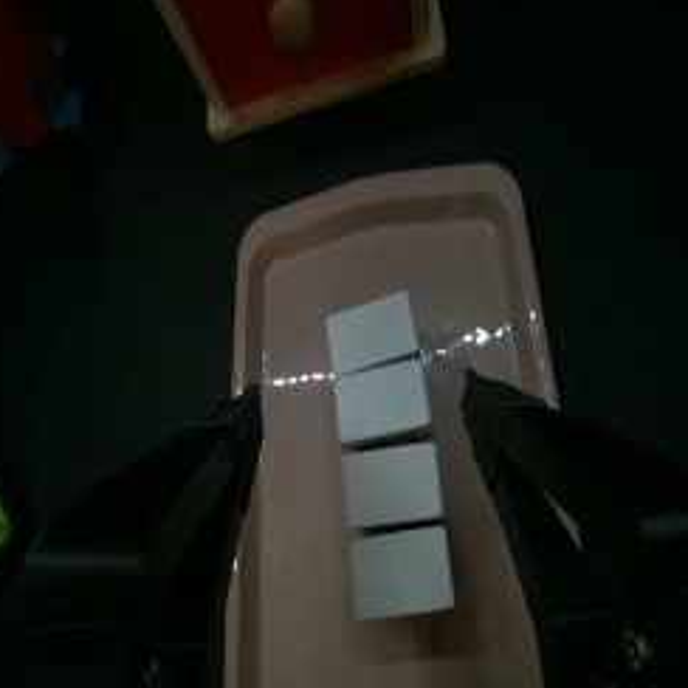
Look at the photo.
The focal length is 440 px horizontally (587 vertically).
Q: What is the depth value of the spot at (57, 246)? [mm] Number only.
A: 284
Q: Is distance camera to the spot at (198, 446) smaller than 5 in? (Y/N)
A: Y
